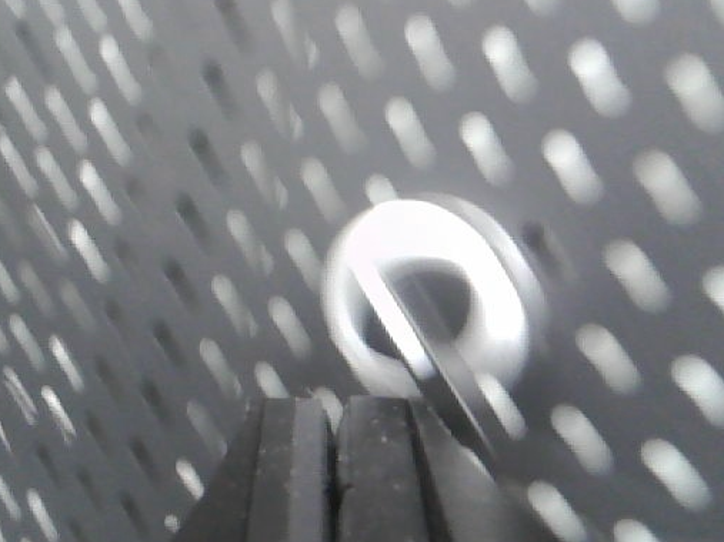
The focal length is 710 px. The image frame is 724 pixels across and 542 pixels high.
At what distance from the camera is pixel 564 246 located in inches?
5.43

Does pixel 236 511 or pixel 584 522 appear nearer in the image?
pixel 236 511

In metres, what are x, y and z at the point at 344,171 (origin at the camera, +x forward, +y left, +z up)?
(0.155, 0.004, 0.022)

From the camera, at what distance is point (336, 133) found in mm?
153

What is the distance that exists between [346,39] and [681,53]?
0.064 meters

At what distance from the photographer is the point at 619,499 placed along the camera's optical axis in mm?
147

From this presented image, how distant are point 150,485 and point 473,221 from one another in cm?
11.4

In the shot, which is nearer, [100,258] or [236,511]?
[236,511]

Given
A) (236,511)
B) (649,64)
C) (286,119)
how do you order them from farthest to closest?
(286,119) > (649,64) > (236,511)

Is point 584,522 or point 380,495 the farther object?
point 584,522

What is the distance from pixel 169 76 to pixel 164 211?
0.033 meters

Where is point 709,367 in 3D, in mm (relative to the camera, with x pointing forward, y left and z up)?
(137, -65, -18)

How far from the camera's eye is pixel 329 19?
0.149 m

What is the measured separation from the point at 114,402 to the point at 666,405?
132 mm

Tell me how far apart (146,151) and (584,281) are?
0.350 ft

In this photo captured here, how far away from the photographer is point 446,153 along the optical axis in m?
0.145

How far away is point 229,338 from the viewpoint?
0.168 metres

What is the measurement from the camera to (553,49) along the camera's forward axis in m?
0.134

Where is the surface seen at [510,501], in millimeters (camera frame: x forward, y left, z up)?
(82, -17, -26)

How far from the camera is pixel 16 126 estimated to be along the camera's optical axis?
0.607ft

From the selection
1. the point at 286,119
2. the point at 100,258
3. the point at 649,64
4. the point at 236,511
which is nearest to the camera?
the point at 236,511

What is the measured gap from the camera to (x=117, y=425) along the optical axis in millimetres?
188

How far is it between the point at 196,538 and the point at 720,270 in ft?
0.347
